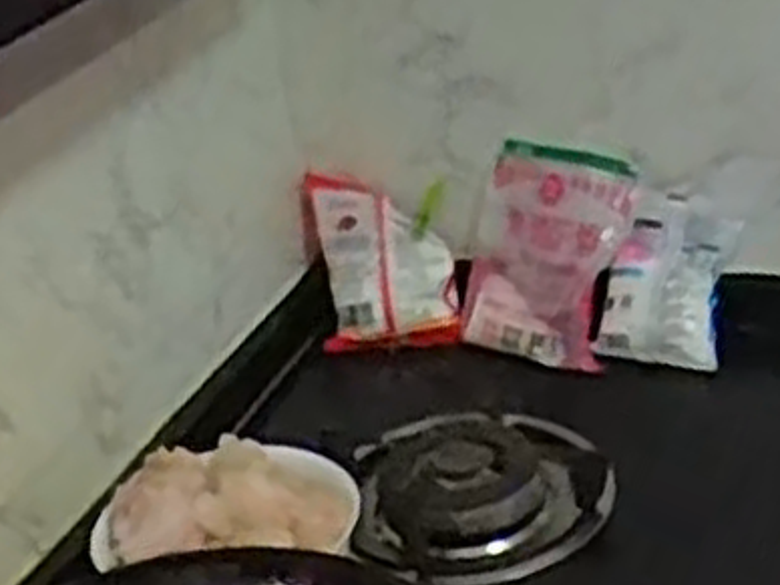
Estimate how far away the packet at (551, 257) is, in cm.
140.3
